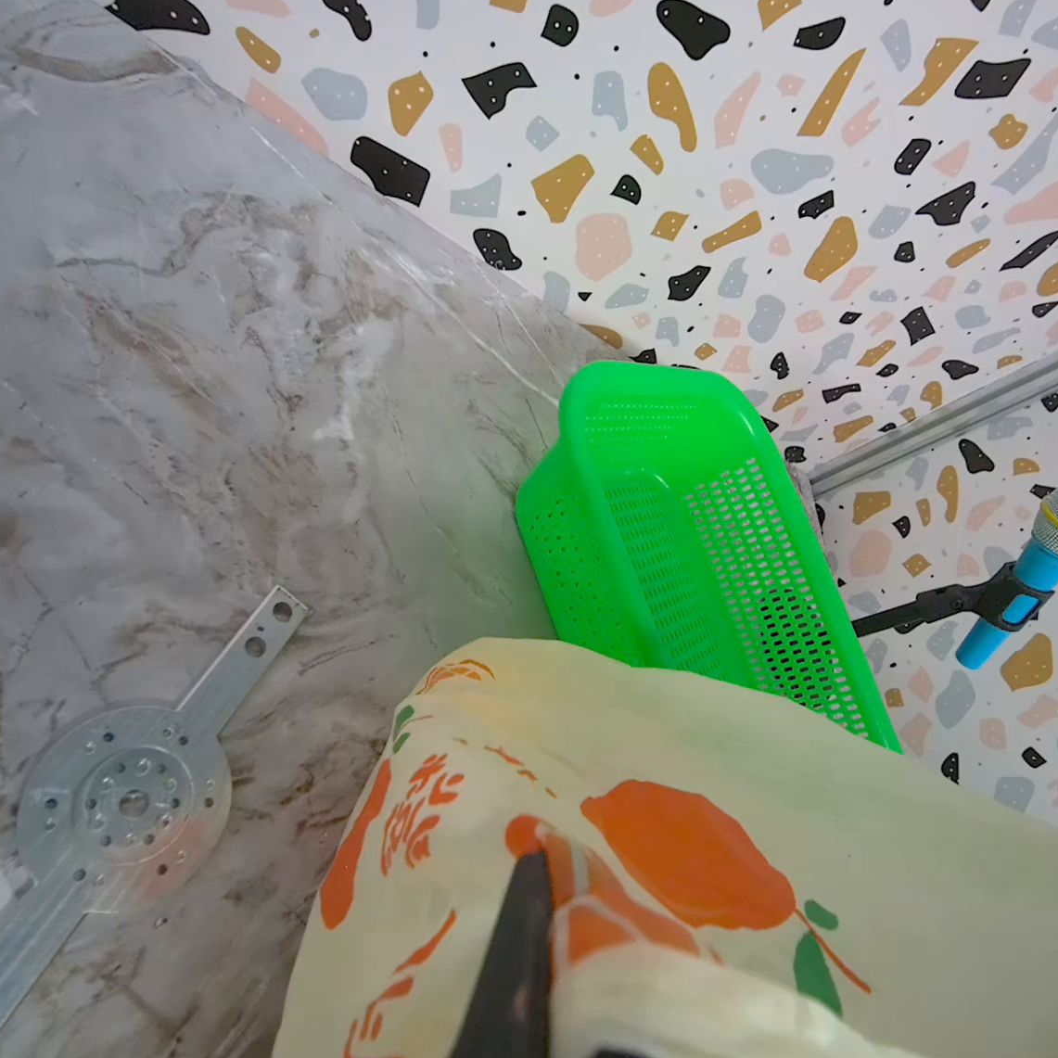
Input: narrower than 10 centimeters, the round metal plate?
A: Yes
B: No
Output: A
